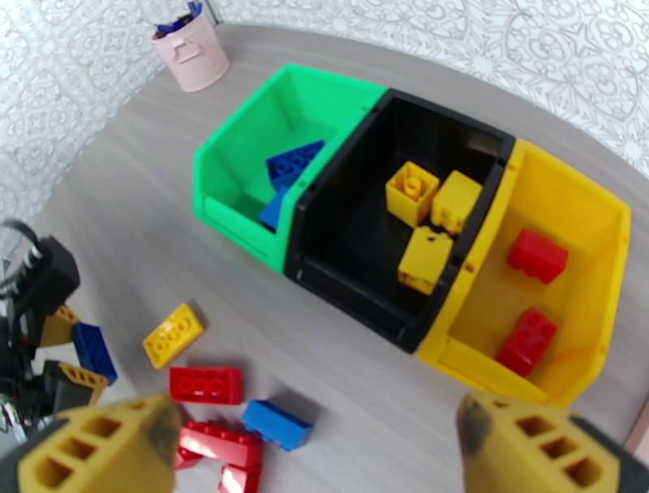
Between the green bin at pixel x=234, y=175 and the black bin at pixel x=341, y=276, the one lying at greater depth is the green bin.
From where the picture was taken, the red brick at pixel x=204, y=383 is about 25.5 centimetres away.
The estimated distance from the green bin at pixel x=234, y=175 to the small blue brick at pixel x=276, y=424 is 23.7 centimetres.
